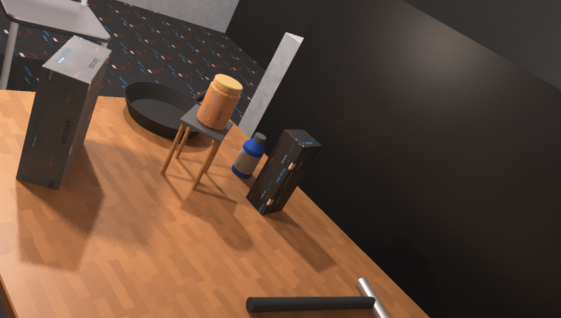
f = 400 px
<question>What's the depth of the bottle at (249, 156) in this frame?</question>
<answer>99.6 centimeters</answer>
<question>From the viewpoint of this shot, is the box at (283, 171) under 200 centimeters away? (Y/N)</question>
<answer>Y</answer>
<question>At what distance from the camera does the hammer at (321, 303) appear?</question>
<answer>75.1 centimeters</answer>
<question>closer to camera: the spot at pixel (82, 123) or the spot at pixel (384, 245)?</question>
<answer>the spot at pixel (82, 123)</answer>
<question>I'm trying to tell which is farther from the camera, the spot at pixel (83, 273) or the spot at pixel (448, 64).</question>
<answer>the spot at pixel (448, 64)</answer>
